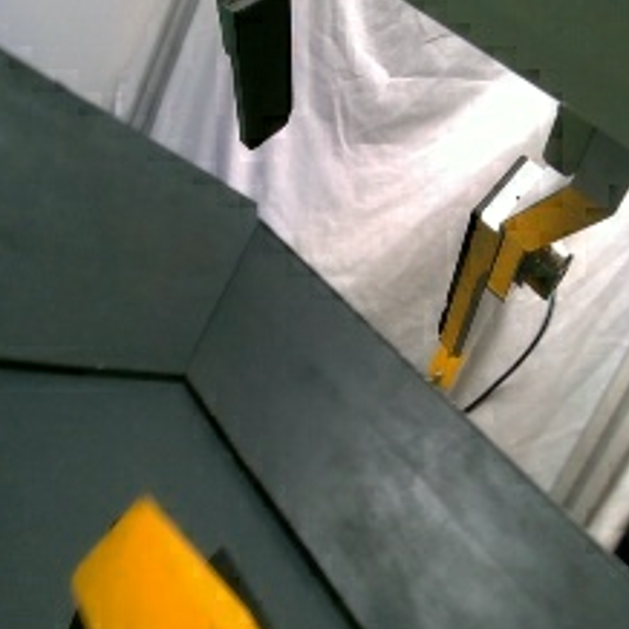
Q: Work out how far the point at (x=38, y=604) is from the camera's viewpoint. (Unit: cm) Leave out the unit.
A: 25.5
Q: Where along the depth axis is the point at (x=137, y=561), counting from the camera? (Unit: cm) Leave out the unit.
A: 16.0
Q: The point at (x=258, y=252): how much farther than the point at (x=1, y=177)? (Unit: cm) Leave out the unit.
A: 24.9
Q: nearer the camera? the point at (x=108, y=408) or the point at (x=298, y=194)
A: point at (x=108, y=408)
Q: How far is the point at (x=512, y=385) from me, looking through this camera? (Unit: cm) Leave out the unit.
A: 56.2
